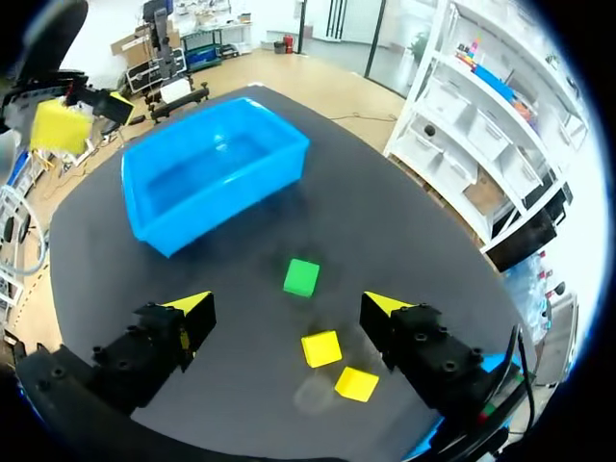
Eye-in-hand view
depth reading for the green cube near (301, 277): 8 inches.
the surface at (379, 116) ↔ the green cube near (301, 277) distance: 80 inches.
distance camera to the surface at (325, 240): 10 inches.
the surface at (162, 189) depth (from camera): 11 inches.
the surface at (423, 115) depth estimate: 39 inches.
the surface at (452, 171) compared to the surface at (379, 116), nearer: The surface at (452, 171).
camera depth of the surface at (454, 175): 40 inches.
